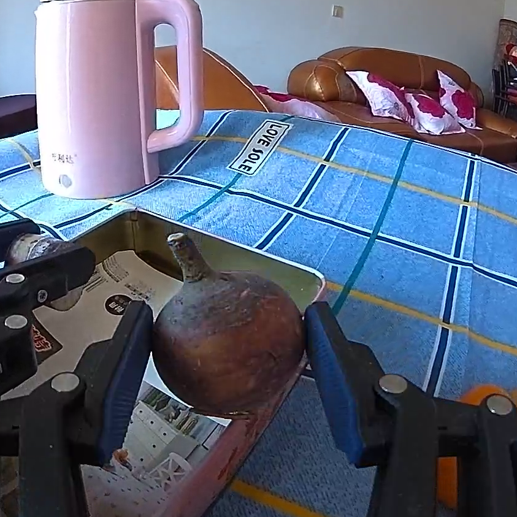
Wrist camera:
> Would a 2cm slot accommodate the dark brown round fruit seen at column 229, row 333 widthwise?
no
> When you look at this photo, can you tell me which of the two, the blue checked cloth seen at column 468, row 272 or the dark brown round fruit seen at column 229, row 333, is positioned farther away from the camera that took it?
the blue checked cloth
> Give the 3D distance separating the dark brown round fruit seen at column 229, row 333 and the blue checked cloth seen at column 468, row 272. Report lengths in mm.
253mm
